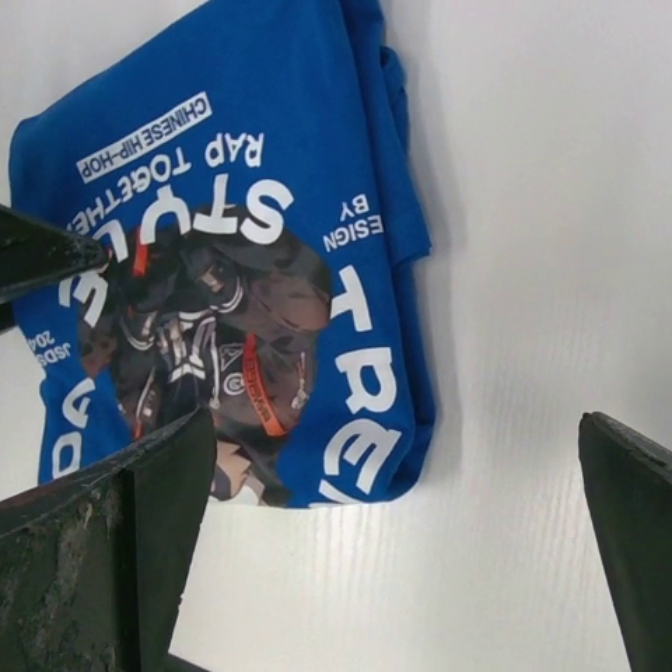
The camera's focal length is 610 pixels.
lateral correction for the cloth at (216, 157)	Left 91 mm.
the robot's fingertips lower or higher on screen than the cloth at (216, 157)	Lower.
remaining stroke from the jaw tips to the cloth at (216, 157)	177 mm.
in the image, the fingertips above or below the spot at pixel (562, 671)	Above.
